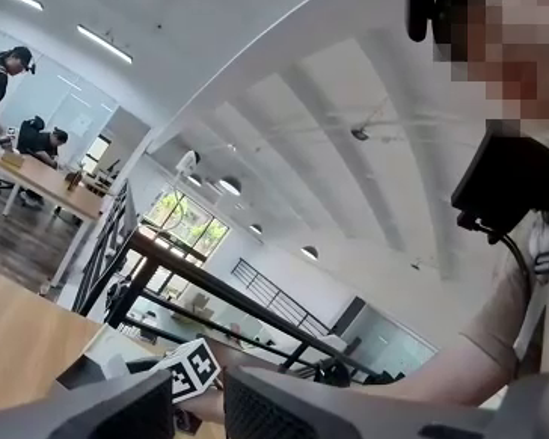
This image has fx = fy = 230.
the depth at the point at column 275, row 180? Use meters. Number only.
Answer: 6.4
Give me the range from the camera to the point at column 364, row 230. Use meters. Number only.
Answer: 6.1
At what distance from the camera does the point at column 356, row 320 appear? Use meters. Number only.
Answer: 6.2
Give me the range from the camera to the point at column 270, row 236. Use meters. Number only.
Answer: 7.6
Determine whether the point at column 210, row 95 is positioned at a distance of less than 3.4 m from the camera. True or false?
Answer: true
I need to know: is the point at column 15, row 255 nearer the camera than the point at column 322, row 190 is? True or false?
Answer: true
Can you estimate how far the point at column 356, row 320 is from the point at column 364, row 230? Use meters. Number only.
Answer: 2.5
